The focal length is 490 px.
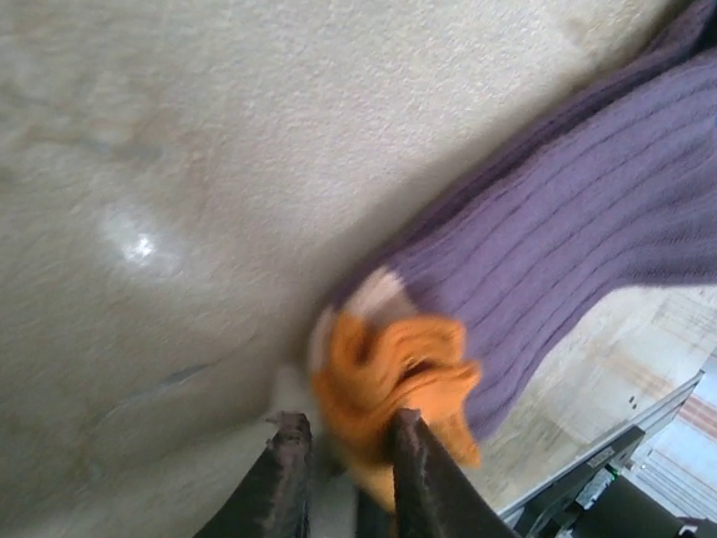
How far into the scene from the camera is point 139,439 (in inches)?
3.30

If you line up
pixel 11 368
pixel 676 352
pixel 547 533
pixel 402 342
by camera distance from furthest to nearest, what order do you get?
1. pixel 676 352
2. pixel 547 533
3. pixel 402 342
4. pixel 11 368

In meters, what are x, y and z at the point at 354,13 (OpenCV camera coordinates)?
(-0.001, -0.037, 0.070)

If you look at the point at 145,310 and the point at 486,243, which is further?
the point at 486,243

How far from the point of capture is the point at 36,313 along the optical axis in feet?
0.204

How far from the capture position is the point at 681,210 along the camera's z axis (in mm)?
155

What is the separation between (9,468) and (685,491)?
2.437 ft

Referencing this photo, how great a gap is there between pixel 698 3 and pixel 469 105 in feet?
0.269

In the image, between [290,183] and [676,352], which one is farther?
[676,352]

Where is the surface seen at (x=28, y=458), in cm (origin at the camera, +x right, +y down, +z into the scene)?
(-5.0, 2.9, 7.2)

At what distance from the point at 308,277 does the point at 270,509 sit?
0.042 metres

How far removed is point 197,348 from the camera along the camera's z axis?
0.269ft

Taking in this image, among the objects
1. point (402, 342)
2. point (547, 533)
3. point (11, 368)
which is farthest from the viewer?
point (547, 533)

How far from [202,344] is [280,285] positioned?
0.055 ft

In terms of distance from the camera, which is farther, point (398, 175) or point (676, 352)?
point (676, 352)

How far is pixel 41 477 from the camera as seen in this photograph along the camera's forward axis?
7.5cm

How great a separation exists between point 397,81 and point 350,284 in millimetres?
38

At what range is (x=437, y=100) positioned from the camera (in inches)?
3.52

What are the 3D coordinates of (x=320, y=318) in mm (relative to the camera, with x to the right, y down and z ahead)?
(-7, 9, 91)

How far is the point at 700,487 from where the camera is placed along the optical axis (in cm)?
59.4

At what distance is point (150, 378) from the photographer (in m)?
0.079

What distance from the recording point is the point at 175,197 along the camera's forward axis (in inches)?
2.62

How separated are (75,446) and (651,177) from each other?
154 millimetres
